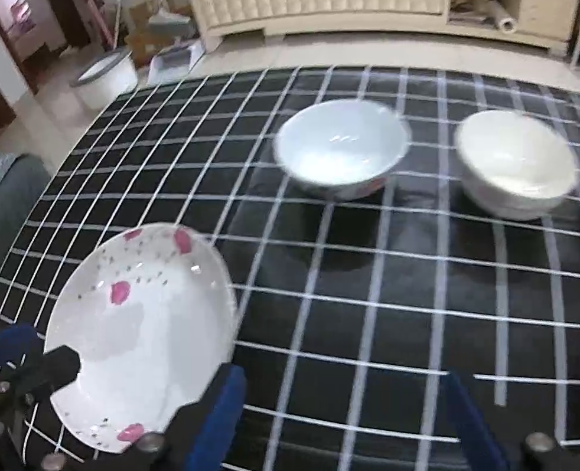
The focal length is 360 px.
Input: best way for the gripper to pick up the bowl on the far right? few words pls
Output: Pinch its rim gently
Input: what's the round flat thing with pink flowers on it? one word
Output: Plate
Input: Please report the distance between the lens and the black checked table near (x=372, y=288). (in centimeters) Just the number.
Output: 27.4
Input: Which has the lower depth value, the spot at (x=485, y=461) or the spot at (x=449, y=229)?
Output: spot at (x=485, y=461)
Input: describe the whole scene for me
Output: A table with a black and white grid surface holds a white plate with pink floral decoration on the left and two light-colored bowls toward the far side. Dark gripper parts show along the bottom edge. Behind the table there's a light tiled floor, a pale bin on the left and a cream-colored piece of furniture.
